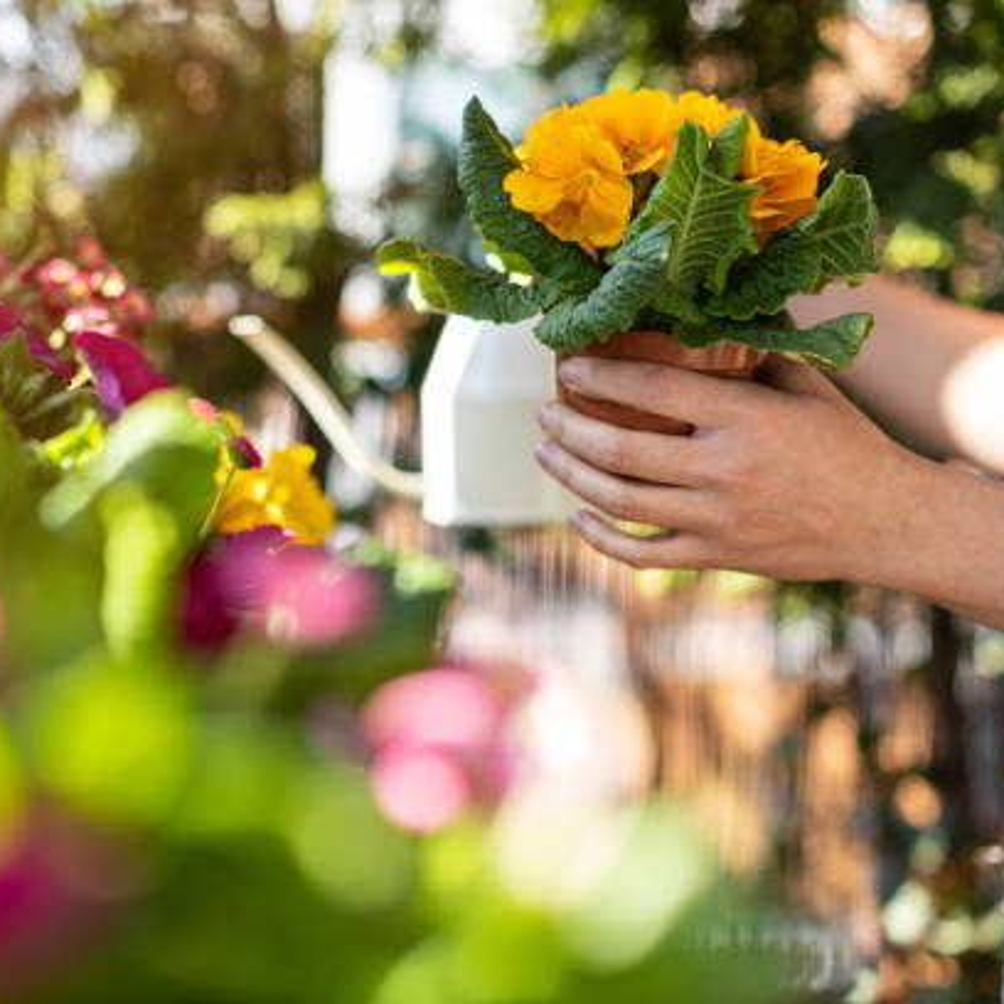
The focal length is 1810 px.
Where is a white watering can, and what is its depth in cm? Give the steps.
Pixel: (451, 424)
Endpoints: (232, 333), (579, 503)
Apparent size = sqrt((579 - 232)^2 + (503 - 333)^2) = 386 px
Actual size: about 20.2 cm
Depth = focal length * actual size / apparent size = 1810 * 20.2 / 386 = 94.7 cm
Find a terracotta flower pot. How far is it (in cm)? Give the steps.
Pixel: (655, 353)
Endpoints: (559, 392), (764, 353)
Apparent size = sqrt((764 - 559)^2 + (392 - 353)^2) = 209 px
Actual size: about 10.1 cm
Depth = focal length * actual size / apparent size = 1810 * 10.1 / 209 = 87.5 cm
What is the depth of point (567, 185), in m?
0.804
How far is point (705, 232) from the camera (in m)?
0.796
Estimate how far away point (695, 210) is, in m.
0.791
